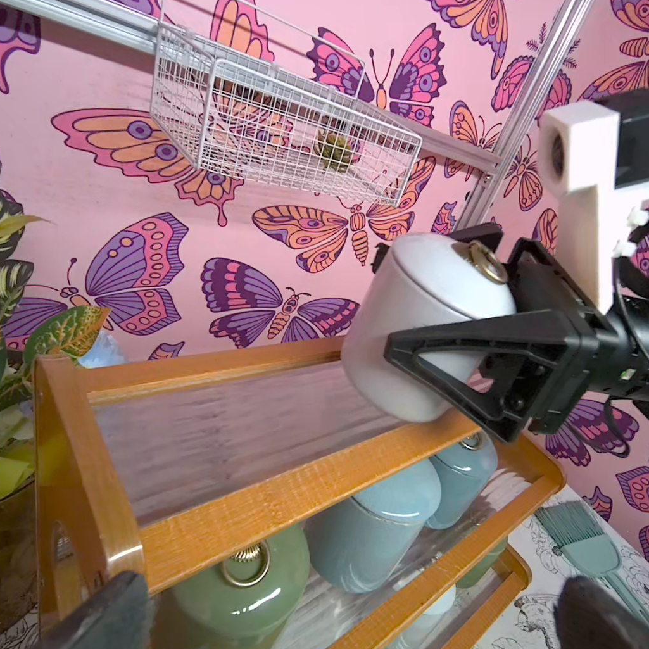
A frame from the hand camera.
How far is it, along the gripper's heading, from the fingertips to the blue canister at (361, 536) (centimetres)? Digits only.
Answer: 13.6
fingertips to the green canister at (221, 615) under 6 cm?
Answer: Nope
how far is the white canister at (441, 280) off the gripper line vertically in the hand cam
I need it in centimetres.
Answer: 2.7 up
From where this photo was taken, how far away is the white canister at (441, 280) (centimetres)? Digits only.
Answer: 20.2
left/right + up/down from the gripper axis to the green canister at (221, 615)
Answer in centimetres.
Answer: 6.2 to the left / 10.1 down
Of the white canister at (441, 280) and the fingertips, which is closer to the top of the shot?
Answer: The white canister at (441, 280)
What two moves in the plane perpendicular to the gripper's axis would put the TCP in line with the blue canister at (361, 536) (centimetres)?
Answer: 0.3 to the right / 13.6 down
